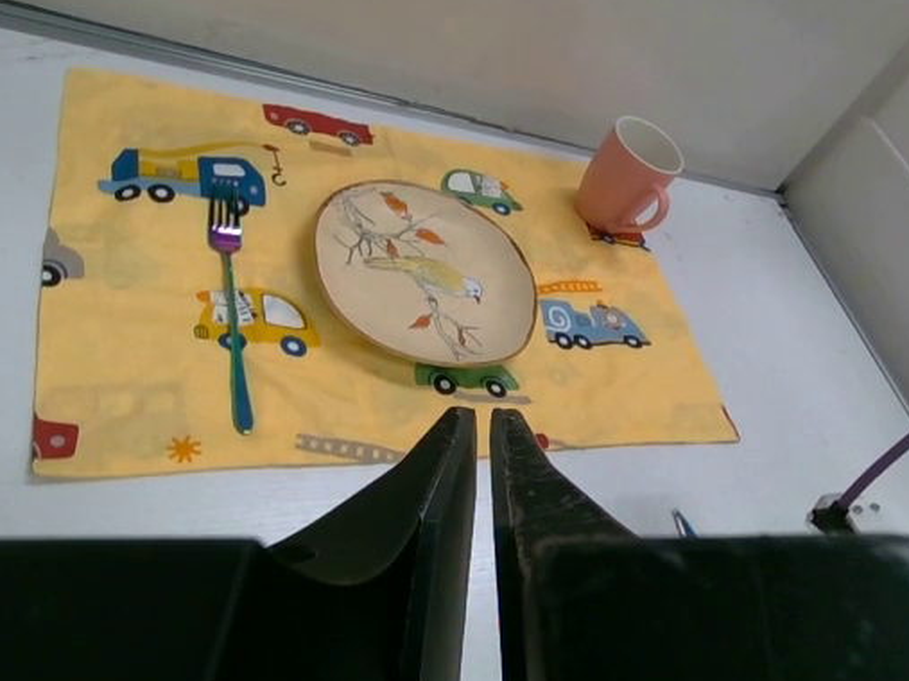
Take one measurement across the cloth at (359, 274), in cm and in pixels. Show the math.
True span ≈ 55.7 cm
Edges: (43, 274), (660, 274)
Apparent span = 660 − 43 = 617 px
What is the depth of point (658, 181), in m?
0.692
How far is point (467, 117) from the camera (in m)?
0.801
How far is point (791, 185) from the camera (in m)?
1.062
